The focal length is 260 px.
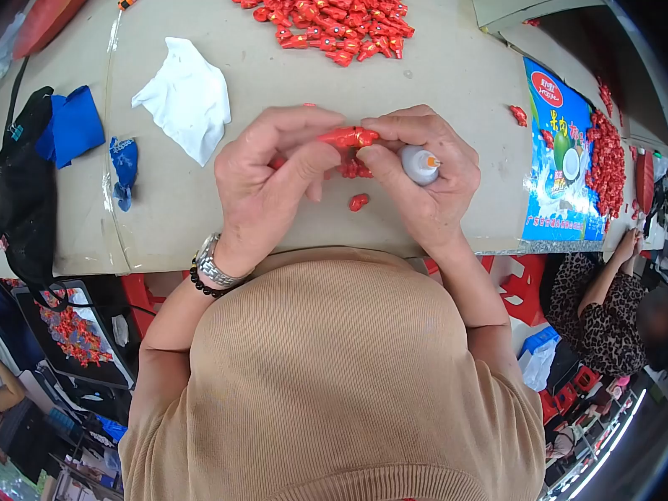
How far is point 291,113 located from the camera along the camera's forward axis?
0.438 feet

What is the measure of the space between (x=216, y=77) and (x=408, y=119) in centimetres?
17.5

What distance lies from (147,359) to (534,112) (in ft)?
2.015

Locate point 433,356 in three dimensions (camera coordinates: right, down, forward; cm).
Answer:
(8.0, 8.2, 18.1)

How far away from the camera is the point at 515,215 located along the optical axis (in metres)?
0.307

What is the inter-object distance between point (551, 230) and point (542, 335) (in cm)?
190.2

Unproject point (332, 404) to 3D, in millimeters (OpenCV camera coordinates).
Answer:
(0, 100, 146)

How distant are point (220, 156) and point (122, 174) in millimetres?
146

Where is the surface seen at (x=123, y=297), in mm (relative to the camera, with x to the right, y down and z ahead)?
(-523, 113, 479)

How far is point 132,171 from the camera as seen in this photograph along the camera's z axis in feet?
0.645

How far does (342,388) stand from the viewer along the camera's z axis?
0.155 m

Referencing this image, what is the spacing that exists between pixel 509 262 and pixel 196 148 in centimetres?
143.9

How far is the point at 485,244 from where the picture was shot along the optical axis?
1.053 ft

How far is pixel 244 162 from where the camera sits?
0.465 feet

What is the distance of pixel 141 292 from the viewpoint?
562mm

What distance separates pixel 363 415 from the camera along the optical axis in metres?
0.141

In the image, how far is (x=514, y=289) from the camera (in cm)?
119.0

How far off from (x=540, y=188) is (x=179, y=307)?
1.673 feet
